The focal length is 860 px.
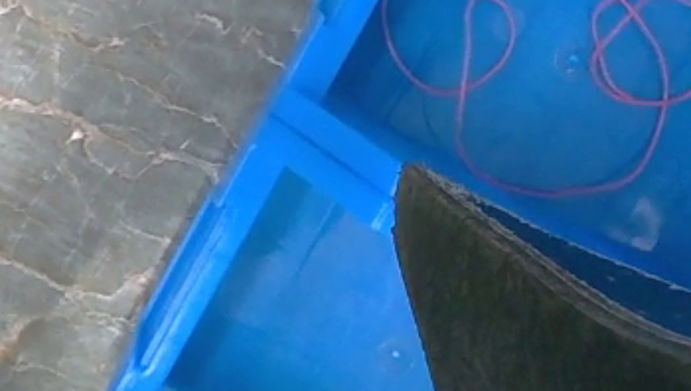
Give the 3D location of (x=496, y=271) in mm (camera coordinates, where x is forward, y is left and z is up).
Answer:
(115, -18, -9)

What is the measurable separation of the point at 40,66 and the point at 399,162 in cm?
17.1

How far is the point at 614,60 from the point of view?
39.7cm

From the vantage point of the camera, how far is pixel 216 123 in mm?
375

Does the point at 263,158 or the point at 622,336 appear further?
the point at 263,158

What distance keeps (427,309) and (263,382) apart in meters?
0.28

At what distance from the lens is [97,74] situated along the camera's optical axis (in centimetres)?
35.9

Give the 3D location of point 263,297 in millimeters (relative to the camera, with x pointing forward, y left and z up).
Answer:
(399, 39, -46)

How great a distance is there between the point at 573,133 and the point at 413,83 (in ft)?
0.24

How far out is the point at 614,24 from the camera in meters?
0.39

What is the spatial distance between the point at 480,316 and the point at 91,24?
0.28m

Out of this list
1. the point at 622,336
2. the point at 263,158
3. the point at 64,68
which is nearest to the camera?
the point at 622,336

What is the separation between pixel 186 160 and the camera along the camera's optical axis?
37.7 centimetres

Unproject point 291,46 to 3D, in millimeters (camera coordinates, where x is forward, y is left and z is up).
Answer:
(372, 24, 65)

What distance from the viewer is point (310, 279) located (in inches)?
15.79

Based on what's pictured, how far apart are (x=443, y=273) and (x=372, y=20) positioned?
25.2cm

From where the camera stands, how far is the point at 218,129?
14.81 inches

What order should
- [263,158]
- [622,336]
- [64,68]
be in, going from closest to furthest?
[622,336]
[263,158]
[64,68]

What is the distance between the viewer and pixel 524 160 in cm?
40.2

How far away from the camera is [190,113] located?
1.220 ft

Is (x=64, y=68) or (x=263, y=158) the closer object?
(x=263, y=158)

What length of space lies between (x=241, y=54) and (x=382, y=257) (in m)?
0.11
